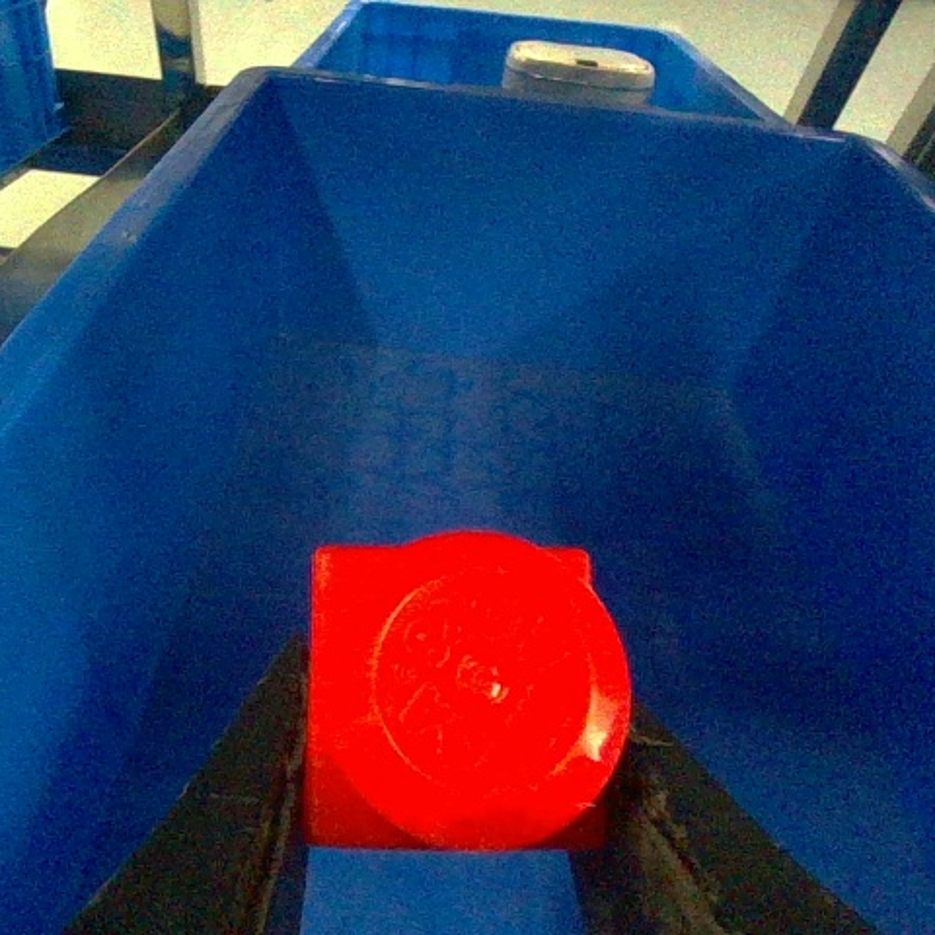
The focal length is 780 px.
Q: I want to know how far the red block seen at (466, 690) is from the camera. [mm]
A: 73 mm
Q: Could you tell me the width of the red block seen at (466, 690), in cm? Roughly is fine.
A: 3 cm
